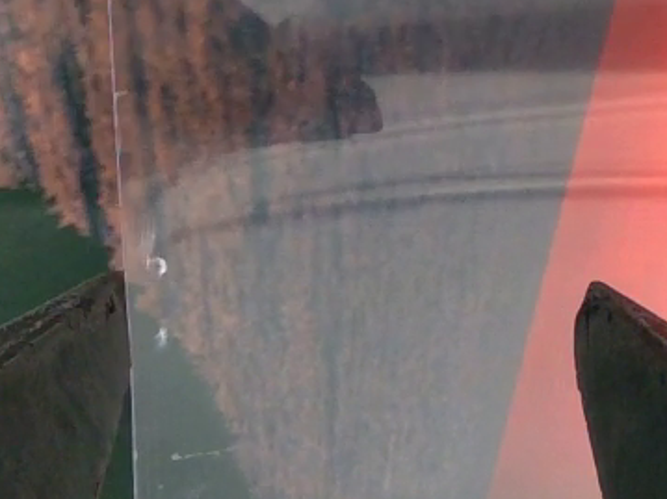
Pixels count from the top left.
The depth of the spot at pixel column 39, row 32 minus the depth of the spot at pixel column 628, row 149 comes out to -1.8 in.
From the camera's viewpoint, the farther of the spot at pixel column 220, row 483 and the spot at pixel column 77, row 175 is the spot at pixel column 220, row 483.
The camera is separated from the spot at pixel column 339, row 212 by 7.3 in.
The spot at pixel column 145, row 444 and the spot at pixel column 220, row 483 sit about 1.3 in from each other.
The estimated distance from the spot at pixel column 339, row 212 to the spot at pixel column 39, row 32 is 2.9 in.
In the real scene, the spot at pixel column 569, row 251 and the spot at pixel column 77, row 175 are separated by 4.8 in, point to point.
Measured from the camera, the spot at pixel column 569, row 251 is 8.2 in away.
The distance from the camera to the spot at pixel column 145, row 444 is 8.6 in.
